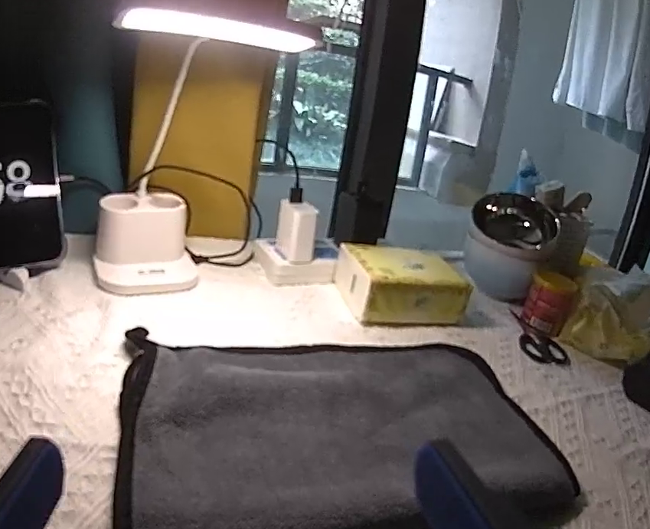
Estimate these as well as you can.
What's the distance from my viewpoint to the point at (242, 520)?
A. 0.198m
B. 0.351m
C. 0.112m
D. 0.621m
A
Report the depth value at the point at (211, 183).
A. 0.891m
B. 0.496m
B
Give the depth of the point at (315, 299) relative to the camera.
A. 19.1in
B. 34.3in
A
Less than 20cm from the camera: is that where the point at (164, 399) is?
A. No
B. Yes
A
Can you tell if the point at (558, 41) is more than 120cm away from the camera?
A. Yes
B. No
A
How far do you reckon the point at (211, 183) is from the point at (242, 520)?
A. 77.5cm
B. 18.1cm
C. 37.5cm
C
